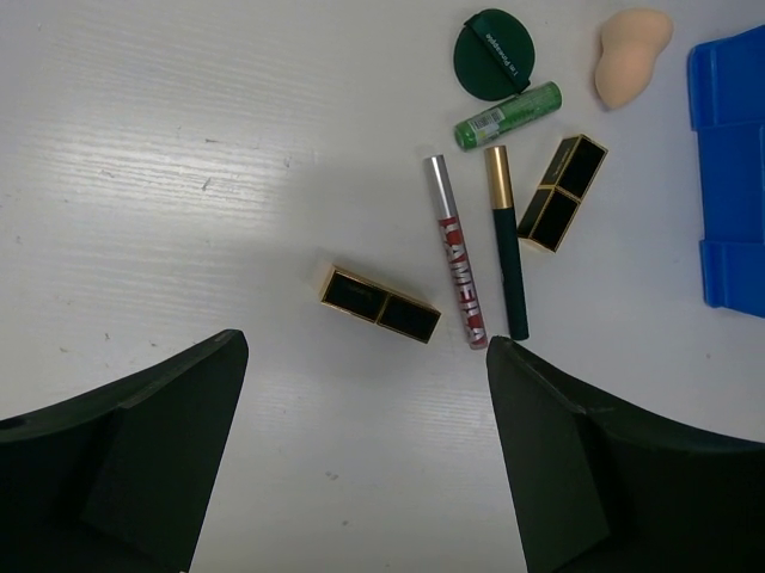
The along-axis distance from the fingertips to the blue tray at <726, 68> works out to 8.4 in.
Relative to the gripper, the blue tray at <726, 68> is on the right.
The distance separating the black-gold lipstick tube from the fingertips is 7.5 in.
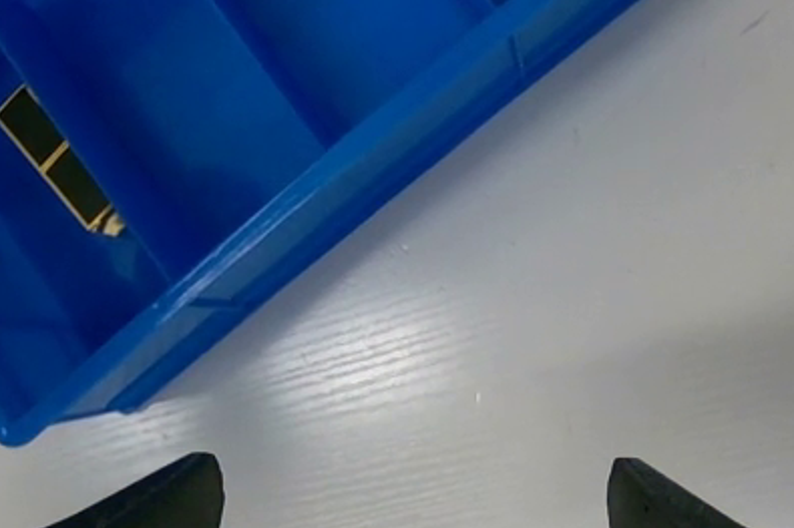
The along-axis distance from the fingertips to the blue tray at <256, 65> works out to 10.3 in.
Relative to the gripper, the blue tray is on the left.
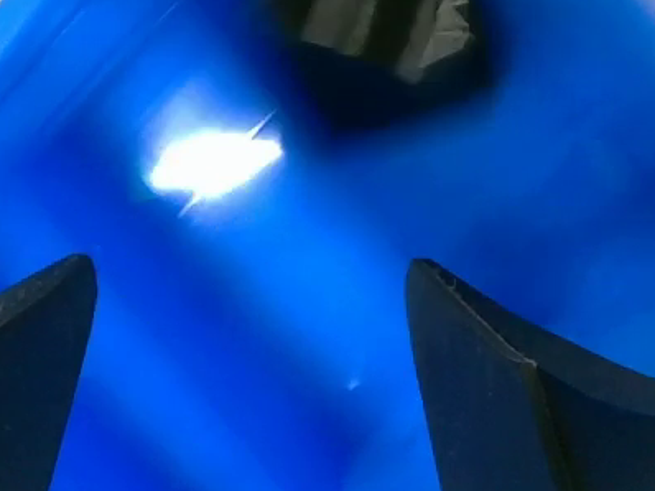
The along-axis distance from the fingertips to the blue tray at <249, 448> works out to 0.4 in.
